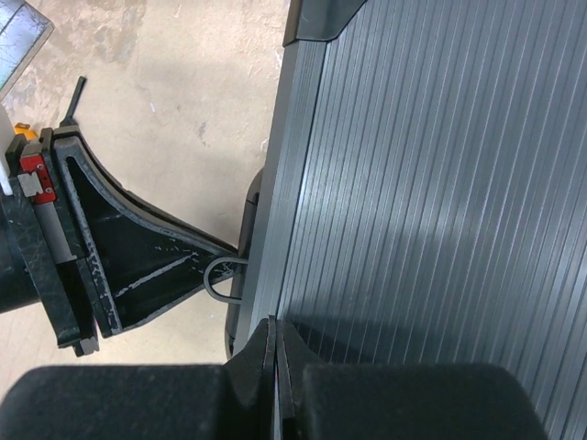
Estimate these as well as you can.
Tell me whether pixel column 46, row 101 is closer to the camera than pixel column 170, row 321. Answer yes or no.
no
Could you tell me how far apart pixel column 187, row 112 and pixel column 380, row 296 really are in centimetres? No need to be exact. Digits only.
22
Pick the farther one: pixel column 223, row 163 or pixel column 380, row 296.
pixel column 223, row 163
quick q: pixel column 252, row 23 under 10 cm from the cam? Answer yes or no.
no
